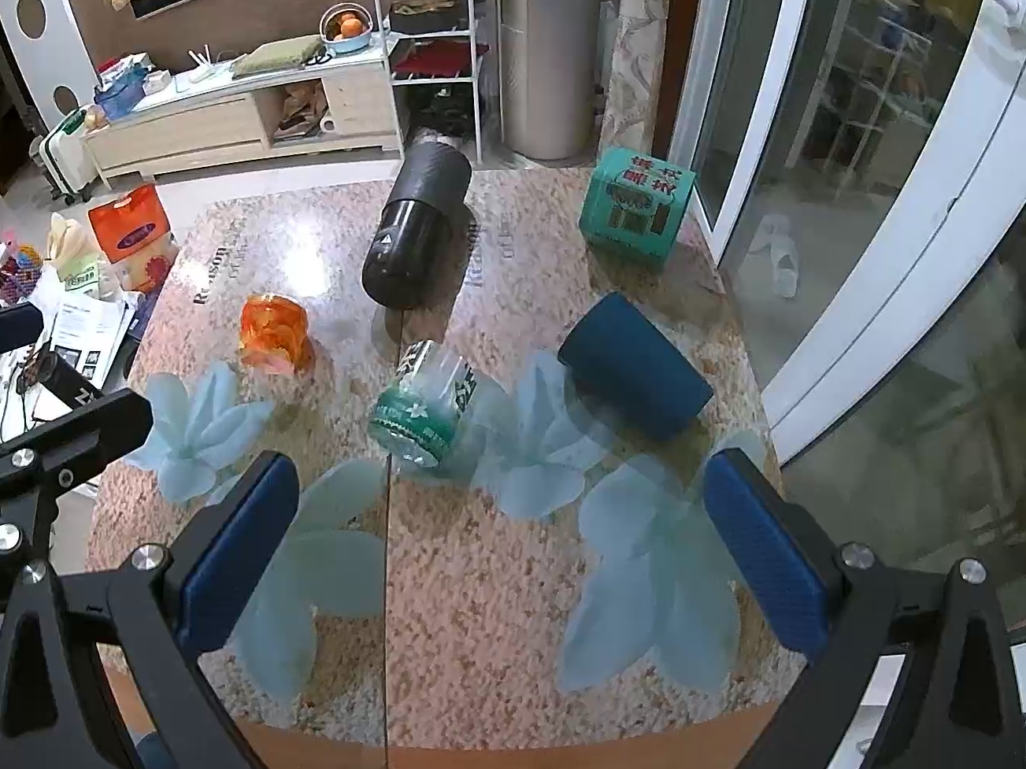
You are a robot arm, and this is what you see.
Q1. Test: the black tumbler at pixel x=431, y=183 width greater than 0.03 meters?
A: Yes
B: No
A1. A

Q2. Jaw opening for the teal box?
A: 0.045 meters
B: 0.011 meters
C: 0.091 meters
D: 0.022 meters
A2. C

